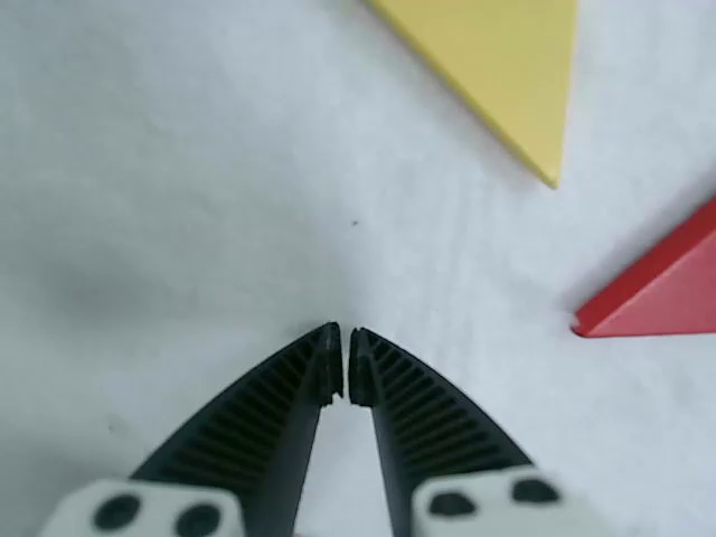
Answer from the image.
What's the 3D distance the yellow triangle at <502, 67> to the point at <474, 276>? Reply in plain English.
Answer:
Straight-line distance, the yellow triangle at <502, 67> to the point at <474, 276>: 0.046 m.
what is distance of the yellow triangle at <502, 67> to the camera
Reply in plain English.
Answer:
The yellow triangle at <502, 67> has a depth from the camera of 0.096 m.
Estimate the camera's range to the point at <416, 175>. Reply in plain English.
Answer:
Along the camera's viewing axis, the point at <416, 175> is 0.111 m out.
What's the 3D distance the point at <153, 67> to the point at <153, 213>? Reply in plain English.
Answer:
The vector from the point at <153, 67> to the point at <153, 213> has a length of 0.031 m.
